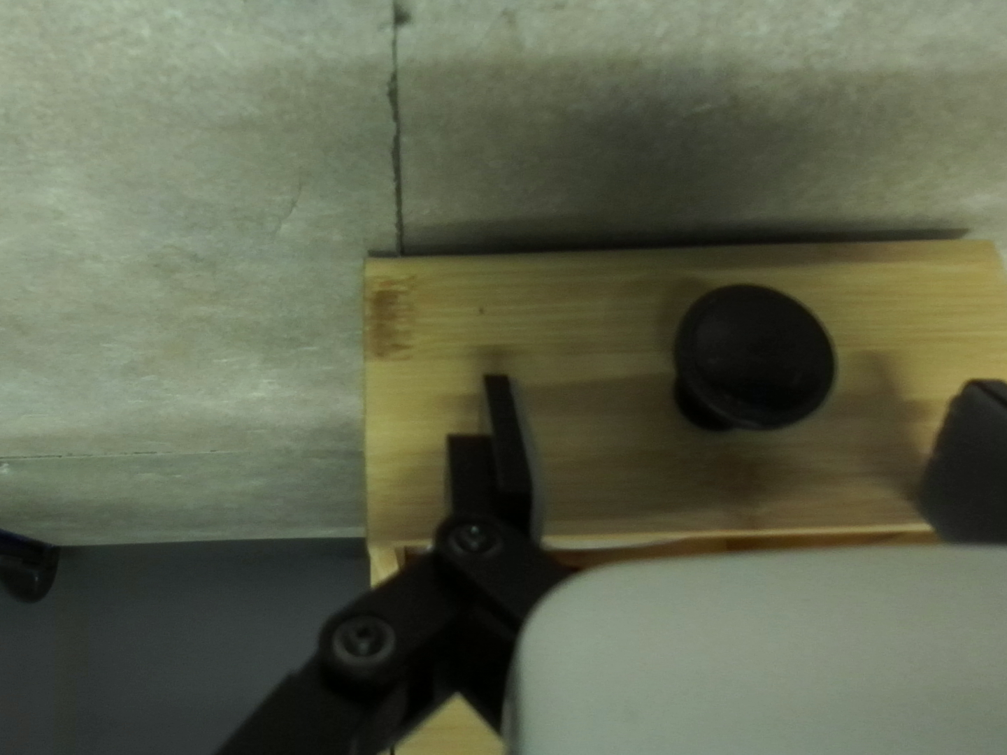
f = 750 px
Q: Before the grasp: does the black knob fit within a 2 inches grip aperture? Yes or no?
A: Yes
